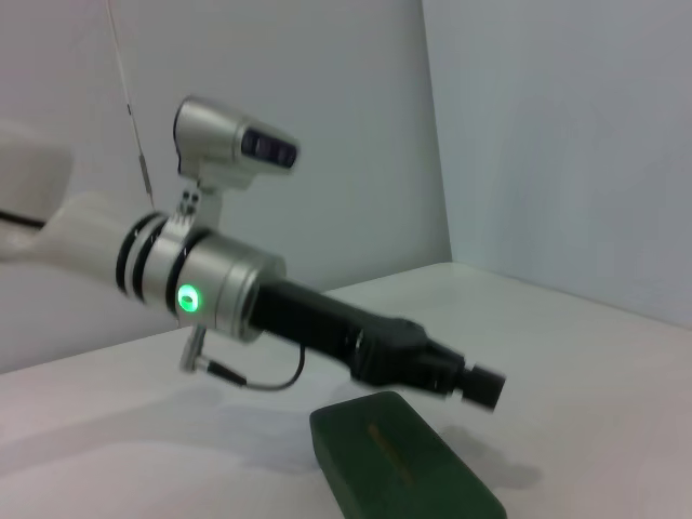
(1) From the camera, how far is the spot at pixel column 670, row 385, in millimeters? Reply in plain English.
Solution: 499 millimetres, roughly.
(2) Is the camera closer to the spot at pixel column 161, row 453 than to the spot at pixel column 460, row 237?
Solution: yes
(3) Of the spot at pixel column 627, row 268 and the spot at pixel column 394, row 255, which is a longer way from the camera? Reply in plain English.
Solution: The spot at pixel column 394, row 255.
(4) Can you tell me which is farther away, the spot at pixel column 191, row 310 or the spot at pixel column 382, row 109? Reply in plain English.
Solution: The spot at pixel column 382, row 109, by depth.
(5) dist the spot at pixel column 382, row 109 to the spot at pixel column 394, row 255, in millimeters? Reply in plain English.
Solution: It's about 200 millimetres.
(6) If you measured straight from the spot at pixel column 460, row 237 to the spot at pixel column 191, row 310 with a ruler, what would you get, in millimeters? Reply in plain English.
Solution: Roughly 571 millimetres.
